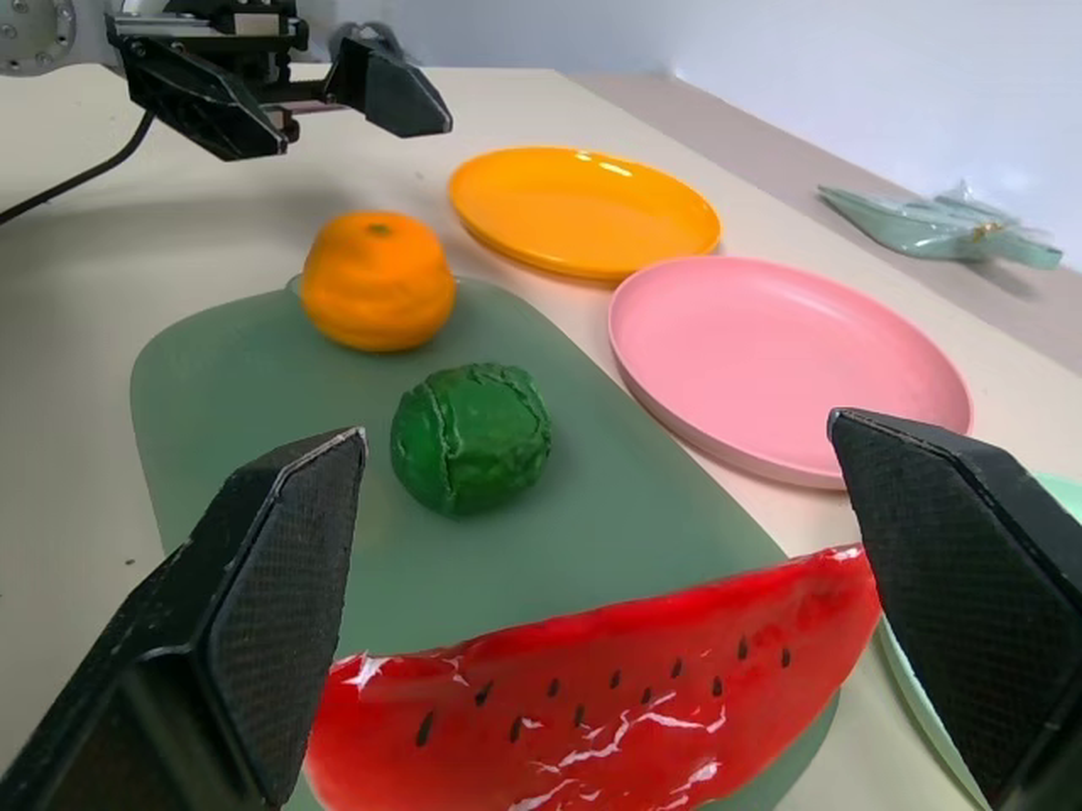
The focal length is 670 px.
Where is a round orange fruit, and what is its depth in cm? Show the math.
Pixel: (377, 283)
Endpoints: (301, 282), (453, 282)
Apparent size = 453 - 301 = 152 px
Actual size ≈ 7.3 cm
Depth = focal length × actual size / apparent size = 670 × 7.3 / 152 = 32.2 cm
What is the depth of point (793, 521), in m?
0.298
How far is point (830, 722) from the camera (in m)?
0.225
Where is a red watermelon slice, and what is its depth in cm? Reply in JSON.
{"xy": [644, 705], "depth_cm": 16.0}
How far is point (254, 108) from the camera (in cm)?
26.0
